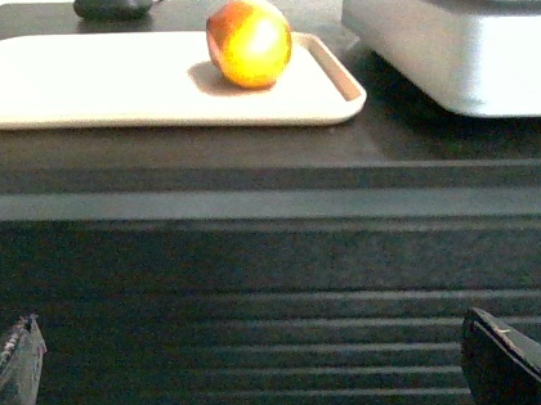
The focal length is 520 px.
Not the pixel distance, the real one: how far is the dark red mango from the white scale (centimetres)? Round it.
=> About 15 centimeters, straight-line.
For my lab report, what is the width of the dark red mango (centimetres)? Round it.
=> Around 6 centimeters, I'd say.
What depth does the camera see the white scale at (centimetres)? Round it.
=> About 28 centimeters.
